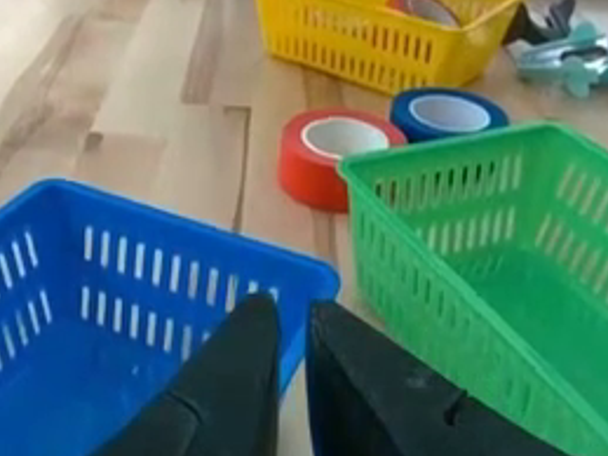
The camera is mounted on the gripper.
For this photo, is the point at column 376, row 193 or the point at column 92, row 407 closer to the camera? point at column 92, row 407
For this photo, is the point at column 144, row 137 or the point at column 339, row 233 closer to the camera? point at column 339, row 233
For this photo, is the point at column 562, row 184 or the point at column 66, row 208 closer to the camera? point at column 66, row 208
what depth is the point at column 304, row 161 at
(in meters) 0.376
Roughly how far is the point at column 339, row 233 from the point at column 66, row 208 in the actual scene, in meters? 0.145
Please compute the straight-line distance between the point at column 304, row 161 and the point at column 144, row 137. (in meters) 0.106
